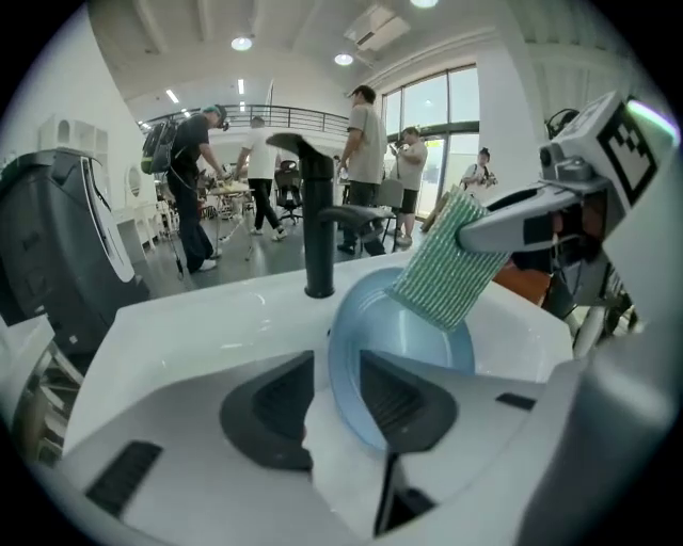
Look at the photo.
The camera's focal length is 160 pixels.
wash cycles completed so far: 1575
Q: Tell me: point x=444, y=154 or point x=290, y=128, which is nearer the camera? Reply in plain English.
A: Point x=444, y=154, I think.
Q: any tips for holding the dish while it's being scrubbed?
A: Grip the rim firmly but gently.
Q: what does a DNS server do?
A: It translates domain names into IP addresses.
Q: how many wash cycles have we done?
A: 1575 wash cycles
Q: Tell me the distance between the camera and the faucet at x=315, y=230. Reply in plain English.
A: It's roughly 0.18 metres from the lens.
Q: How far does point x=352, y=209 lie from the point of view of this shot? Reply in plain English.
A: The camera is 0.14 metres from point x=352, y=209.
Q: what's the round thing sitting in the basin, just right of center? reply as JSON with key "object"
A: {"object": "blue plate"}
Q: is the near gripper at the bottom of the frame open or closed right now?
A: The gripper is slightly open, with a gap between its two fingers.
